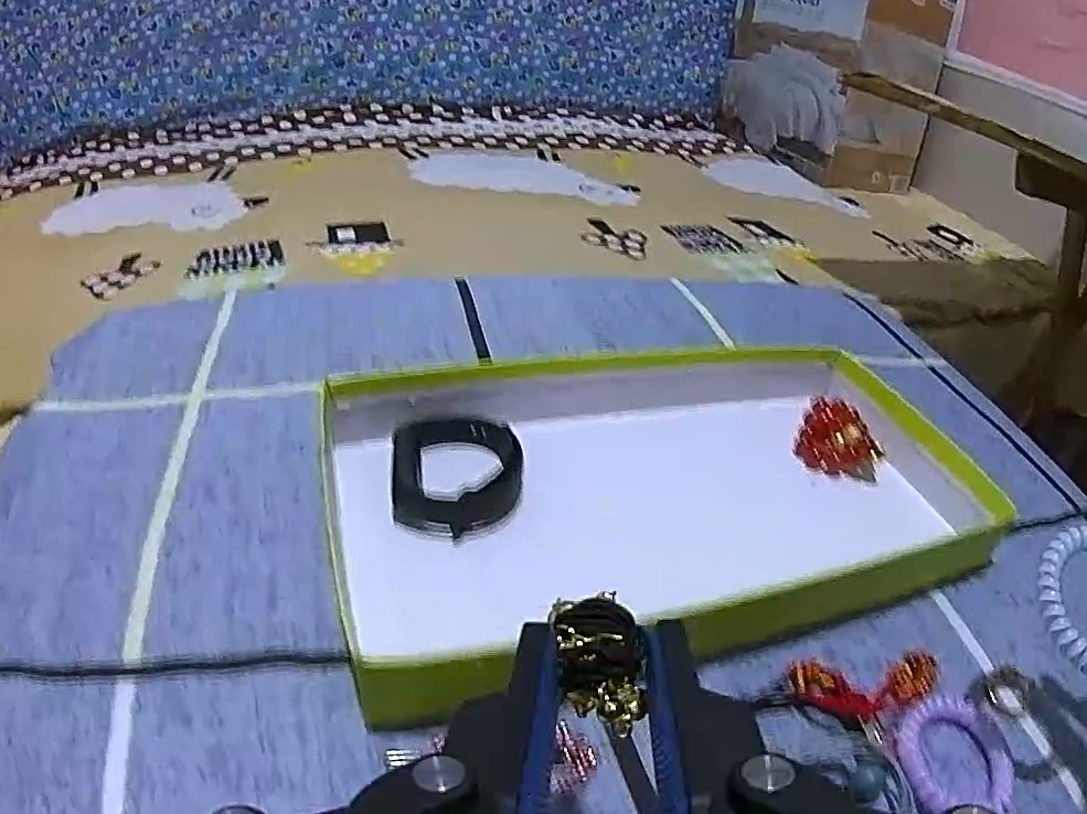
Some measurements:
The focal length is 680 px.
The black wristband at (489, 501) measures 5.0 centimetres across.
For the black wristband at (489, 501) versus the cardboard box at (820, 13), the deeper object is the cardboard box.
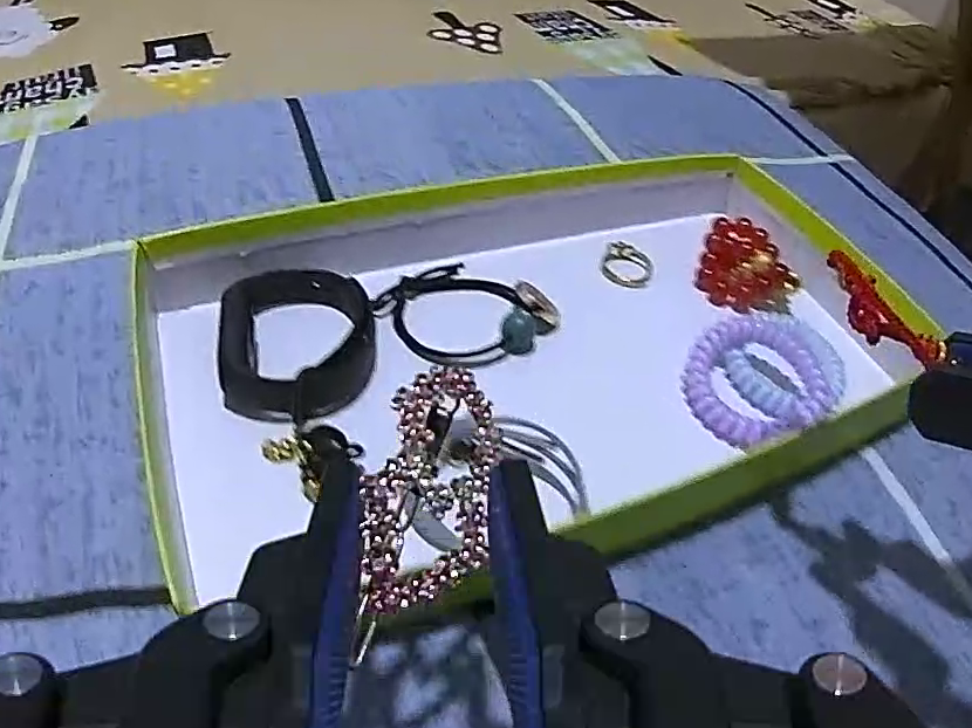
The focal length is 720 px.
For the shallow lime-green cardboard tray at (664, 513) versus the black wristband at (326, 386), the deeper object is the black wristband.
